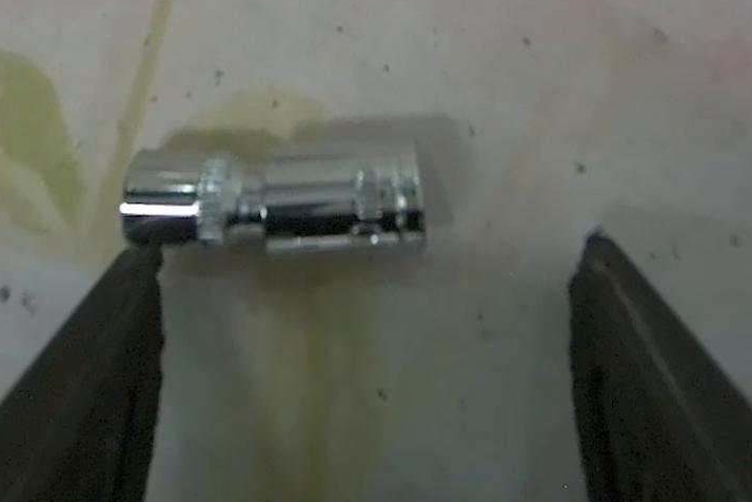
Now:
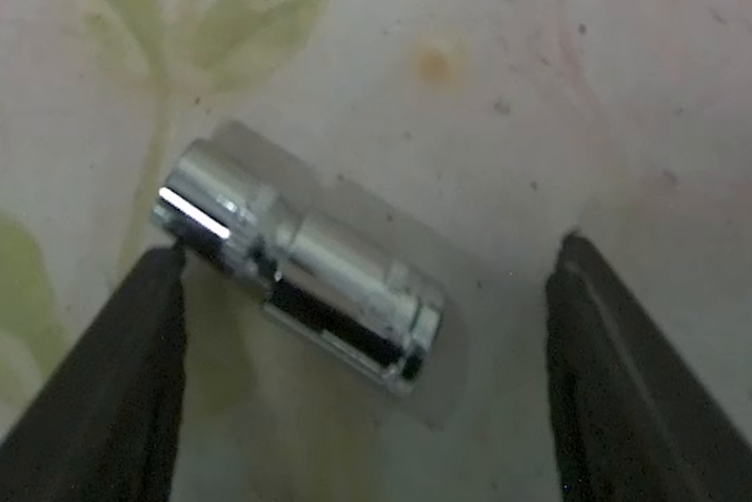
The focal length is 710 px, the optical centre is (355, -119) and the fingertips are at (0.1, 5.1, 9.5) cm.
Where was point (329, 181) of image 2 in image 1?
[327, 34]
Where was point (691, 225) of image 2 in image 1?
[679, 81]
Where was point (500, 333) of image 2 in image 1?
[490, 181]
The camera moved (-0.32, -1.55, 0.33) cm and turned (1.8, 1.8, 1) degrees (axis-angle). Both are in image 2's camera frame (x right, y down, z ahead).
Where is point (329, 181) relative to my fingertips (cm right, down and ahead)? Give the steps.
Match in image 1: (327, 34)
Lens distortion: small, but non-square pixels can throw off triangulation
Depth ≈ 10.2 cm
Right of the camera ≈ -0.4 cm
Down from the camera ≈ 4.0 cm
From the fingertips = (right, down, depth) − fingertips = (-0.4, 4.0, 10.2) − (0.1, 5.1, 9.5) = (-0.5, -1.1, 0.7) cm
If I closed now, would that point be between the fingertips? maybe
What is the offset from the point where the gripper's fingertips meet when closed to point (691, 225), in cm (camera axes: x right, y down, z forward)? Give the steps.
Match in image 1: (679, 81)
Lens distortion: small
Corrected for the turn = (679, 81) rotated by (-1.8, -1.8, -1) degrees = (659, 97)
Shift in y = 97 − 225 = -128 px
Pixels from centre = 97 − (-119) = 216 px
Depth = (focal length × move down − pixels from centre × move ahead) / shift = (710 × (-1.55) − 216 × 0.33) / (-128) = (-1100.5 − 71.28) / (-128) = -1171.78 / (-128) = 9.2 cm
Right of the camera ≈ 4.3 cm
Down from the camera ≈ 4.1 cm
From the fingertips = (right, down, depth) − fingertips = (4.3, 4.1, 9.2) − (0.1, 5.1, 9.5) = (4.2, -1.0, -0.3) cm
If I closed now, would that point be between the fingertips? maybe
